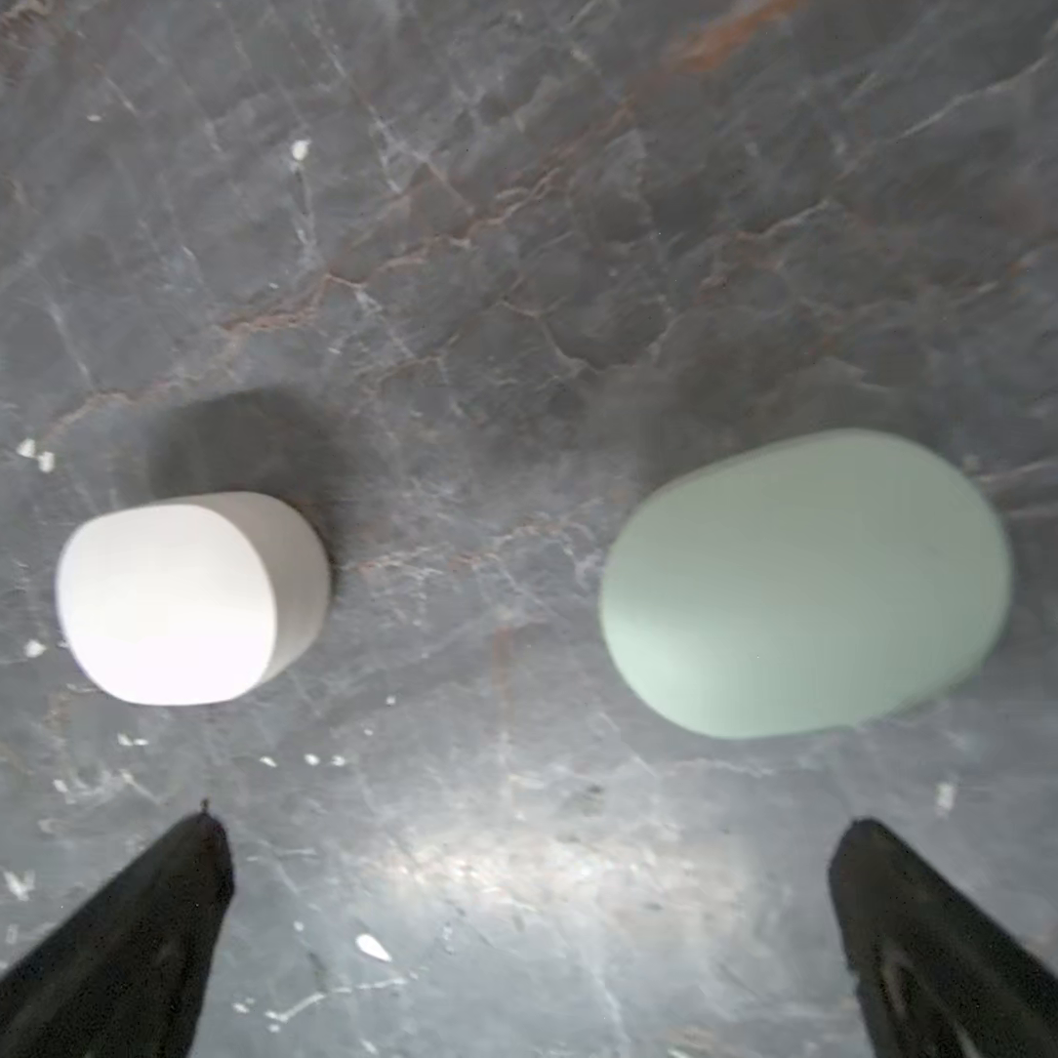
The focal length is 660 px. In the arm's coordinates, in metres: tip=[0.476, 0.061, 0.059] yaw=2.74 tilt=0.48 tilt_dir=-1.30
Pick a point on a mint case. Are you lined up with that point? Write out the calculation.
Mint case: at (804, 586)
Spot straight below the gripper: (594, 708)
Gap right in the image ≈ 0.038 m
Gap up in the image ≈ 0.034 m
Image right, in the arm's axes = (cos(yaw), sin(yaw)) = (cos(2.74), sin(2.74)) = (-0.920, 0.391)
Image up, in the arm's axes = (-sin(yaw), cos(yaw)) = (-0.391, -0.920)
Move = gap right × image right + gap up × image up = 0.038 × (-0.920, 0.391) + 0.034 × (-0.391, -0.920) = (-0.048, -0.016) m
New position = tip + move = (0.476, 0.061) + (-0.048, -0.016) = (0.428, 0.045) m
Distance to move = √((-0.048)² + (-0.016)²) = 0.051 m
Lined up (within 0.02 m)? 0.051 ≥ 0.02, so no
